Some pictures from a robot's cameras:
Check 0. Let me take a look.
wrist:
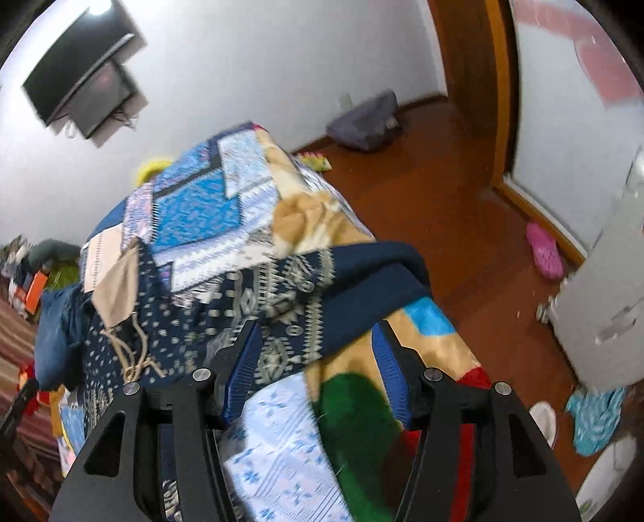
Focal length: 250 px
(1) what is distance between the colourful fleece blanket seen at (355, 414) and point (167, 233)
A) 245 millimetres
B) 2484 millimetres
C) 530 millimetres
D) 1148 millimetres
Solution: C)
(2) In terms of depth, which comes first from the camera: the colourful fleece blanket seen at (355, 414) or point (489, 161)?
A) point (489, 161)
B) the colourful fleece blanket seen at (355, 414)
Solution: B)
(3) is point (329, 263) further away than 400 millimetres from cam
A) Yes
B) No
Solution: B)
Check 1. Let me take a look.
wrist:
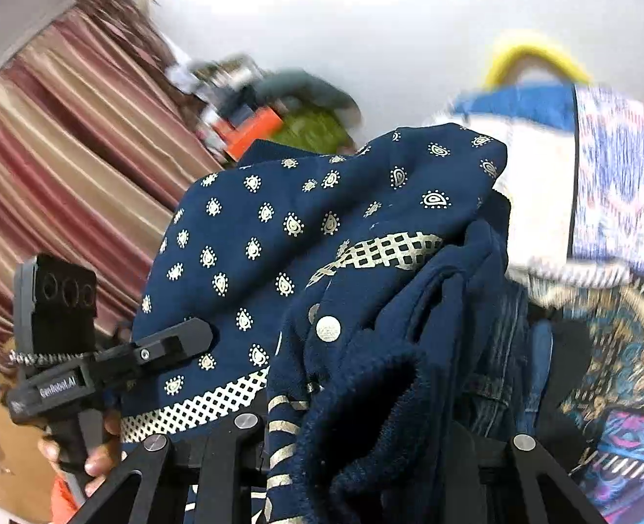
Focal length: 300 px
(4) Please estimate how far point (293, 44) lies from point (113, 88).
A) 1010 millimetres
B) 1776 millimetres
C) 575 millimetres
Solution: A)
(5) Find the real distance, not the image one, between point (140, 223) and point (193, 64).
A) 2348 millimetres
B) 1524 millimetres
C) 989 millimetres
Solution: C)
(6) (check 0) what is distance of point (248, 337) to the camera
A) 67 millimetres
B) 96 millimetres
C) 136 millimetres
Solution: B)
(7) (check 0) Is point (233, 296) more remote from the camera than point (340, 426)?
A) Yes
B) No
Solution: A)
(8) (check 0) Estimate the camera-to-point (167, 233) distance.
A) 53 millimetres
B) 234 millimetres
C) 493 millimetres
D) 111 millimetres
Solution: C)
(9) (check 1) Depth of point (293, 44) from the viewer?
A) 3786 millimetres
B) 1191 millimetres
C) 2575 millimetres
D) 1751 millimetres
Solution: B)
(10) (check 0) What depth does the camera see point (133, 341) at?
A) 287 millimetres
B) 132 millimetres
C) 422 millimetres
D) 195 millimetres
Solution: A)
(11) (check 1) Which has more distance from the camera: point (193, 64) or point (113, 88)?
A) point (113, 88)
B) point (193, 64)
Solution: B)
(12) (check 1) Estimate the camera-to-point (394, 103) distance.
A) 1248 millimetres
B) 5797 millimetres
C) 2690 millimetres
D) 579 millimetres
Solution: A)
